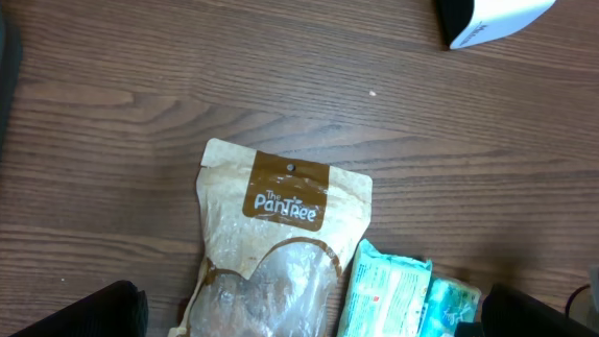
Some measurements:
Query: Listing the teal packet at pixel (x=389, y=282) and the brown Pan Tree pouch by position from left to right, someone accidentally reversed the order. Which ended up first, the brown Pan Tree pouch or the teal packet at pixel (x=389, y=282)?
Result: The teal packet.
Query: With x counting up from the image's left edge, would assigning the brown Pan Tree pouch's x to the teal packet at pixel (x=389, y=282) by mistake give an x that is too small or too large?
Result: Too small.
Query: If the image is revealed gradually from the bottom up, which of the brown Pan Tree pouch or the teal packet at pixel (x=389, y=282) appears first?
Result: The teal packet.
